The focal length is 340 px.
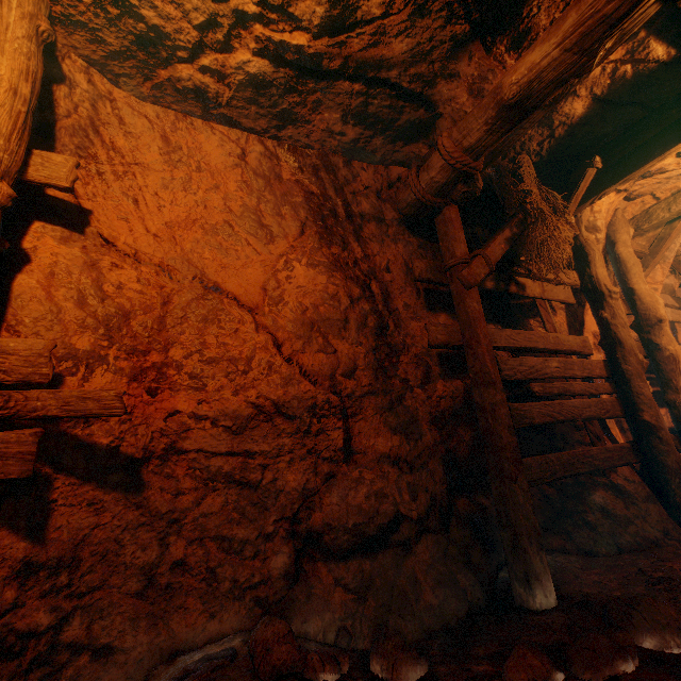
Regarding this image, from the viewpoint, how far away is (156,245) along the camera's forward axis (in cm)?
290

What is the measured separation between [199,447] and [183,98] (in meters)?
3.14

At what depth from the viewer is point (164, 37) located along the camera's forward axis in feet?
8.89

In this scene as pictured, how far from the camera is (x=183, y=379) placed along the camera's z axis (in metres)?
2.60

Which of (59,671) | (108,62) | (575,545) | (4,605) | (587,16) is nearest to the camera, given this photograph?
(4,605)

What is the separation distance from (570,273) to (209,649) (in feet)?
18.4

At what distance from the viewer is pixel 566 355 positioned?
423 cm

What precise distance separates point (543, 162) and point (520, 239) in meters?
1.14

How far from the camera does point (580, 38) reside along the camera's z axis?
223 cm

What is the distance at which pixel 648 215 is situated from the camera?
17.4 ft

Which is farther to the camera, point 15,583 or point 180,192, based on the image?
point 180,192

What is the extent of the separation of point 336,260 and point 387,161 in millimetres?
1581

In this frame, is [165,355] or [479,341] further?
[479,341]

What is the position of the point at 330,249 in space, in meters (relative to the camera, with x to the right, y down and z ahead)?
(-0.11, -0.96, 3.58)

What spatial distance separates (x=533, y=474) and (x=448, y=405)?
0.97 metres

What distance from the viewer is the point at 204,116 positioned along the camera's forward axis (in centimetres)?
335

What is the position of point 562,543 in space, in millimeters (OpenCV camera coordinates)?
(2448, 2237, 3758)

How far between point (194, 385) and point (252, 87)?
8.99 ft

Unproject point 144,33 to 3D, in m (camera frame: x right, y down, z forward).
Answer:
(-1.54, -2.41, 2.67)

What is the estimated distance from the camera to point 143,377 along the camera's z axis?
2.48 meters

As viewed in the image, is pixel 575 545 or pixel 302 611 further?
pixel 575 545

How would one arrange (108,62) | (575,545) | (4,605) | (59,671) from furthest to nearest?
(575,545)
(108,62)
(59,671)
(4,605)

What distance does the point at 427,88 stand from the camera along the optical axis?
3.31 m
